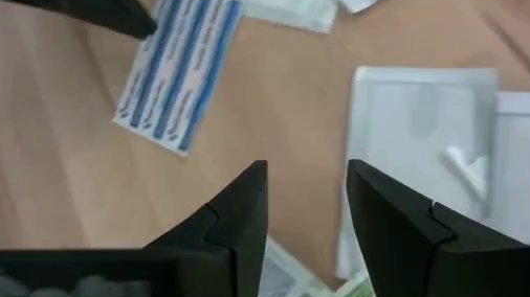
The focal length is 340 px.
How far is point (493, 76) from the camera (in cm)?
13.0
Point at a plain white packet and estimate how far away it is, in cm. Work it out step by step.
Position in the image: (421, 108)
Endpoints: (348, 130), (489, 144)
Apparent span = √((489 - 348)² + (144 - 130)²) = 142 px
Physical span ≈ 5.3 cm
Depth = focal length × physical span / apparent span = 340 × 5.3 / 142 = 12.7 cm
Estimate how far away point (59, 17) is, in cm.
21.2
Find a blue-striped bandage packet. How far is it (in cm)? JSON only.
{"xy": [178, 63], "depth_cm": 17.8}
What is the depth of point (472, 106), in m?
0.131
